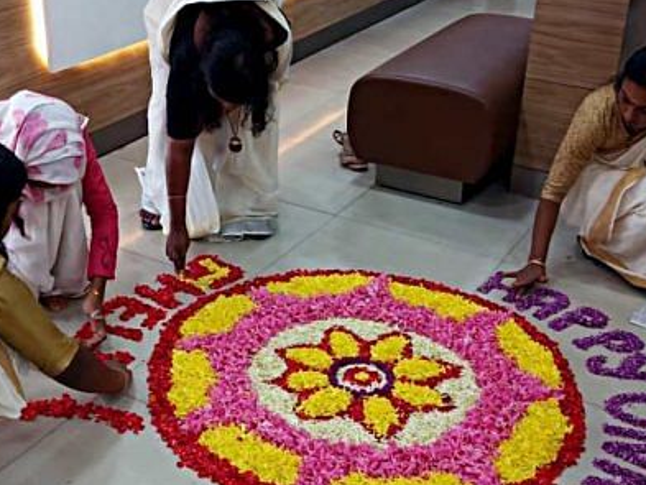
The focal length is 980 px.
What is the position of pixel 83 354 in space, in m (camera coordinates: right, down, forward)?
(-0.51, 0.24, 2.03)

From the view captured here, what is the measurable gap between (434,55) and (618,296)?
3.62 ft

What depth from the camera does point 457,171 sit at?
10.9 feet

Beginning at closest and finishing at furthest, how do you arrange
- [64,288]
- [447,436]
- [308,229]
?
[447,436]
[64,288]
[308,229]

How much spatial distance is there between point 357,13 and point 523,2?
123 cm

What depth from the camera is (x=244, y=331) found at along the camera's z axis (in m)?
2.60

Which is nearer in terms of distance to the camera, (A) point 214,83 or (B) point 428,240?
(A) point 214,83

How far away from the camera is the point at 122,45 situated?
142 inches

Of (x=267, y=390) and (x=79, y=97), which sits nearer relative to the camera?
(x=267, y=390)

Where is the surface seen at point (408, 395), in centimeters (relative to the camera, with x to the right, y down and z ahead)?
(21, 37, 237)

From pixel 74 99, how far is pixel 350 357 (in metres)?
1.64

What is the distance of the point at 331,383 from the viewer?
7.87ft

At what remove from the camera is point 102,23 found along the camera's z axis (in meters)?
3.49

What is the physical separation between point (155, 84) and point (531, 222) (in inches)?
52.1

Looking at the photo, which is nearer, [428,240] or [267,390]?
[267,390]

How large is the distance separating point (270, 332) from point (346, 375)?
275 millimetres

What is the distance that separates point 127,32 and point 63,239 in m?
1.25

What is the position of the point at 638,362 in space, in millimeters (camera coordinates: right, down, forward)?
(806, 309, 2567)

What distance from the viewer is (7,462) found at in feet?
6.89

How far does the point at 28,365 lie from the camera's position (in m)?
2.09

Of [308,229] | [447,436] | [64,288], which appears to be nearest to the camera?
[447,436]

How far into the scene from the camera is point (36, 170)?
2324 mm

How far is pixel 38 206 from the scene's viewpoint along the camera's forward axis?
8.20 ft
